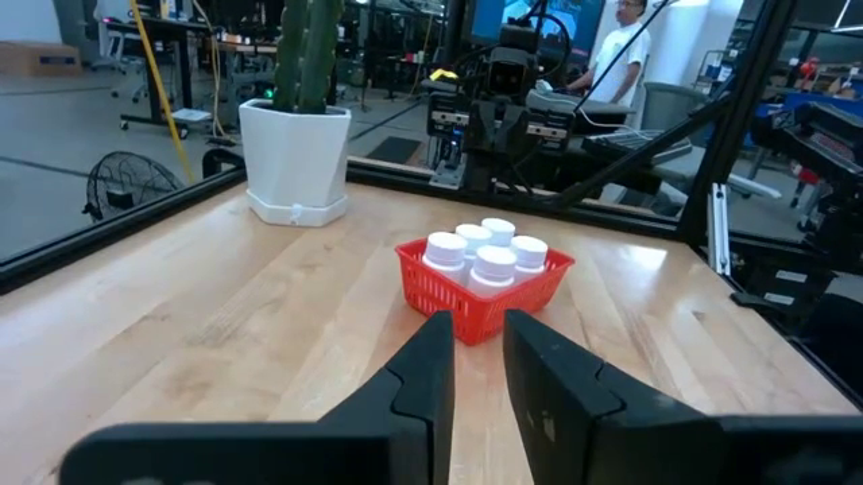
Which way should the gripper drift, right or left, to bump into the white pot located at column 294, row 143? Left.
Which side of centre, left or right, is the only one the white pot located at column 294, row 143 is absent from? Right.
